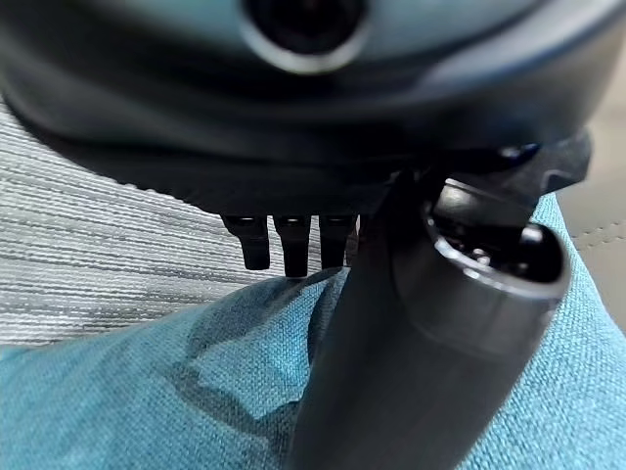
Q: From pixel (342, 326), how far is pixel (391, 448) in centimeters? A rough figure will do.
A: 3
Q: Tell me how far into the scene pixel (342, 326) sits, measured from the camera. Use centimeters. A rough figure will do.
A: 8
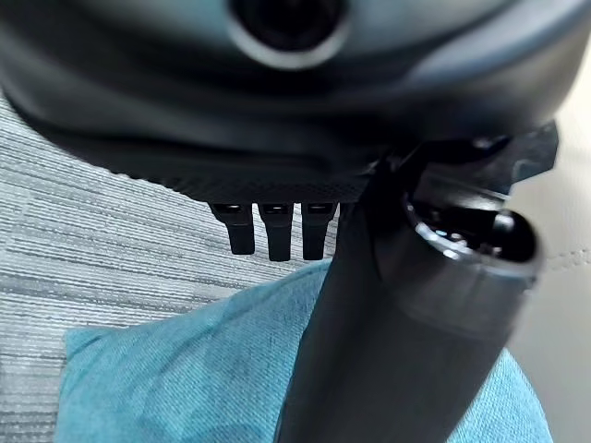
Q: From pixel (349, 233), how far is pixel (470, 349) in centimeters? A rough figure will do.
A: 4
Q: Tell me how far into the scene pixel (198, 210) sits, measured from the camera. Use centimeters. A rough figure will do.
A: 73
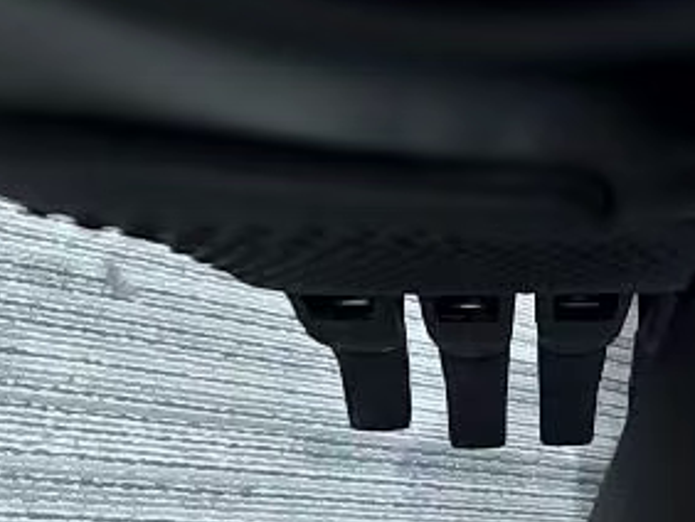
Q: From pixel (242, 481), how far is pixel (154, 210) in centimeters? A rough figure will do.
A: 55
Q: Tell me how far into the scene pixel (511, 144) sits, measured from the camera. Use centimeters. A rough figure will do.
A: 6
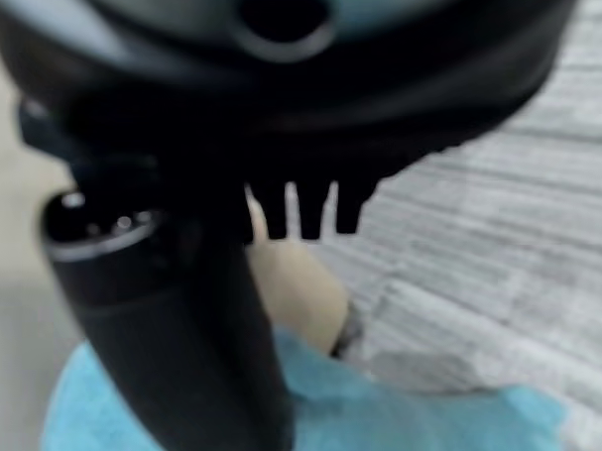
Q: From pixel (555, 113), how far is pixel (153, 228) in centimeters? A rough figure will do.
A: 55
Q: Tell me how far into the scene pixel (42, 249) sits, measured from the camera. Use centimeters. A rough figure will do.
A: 7
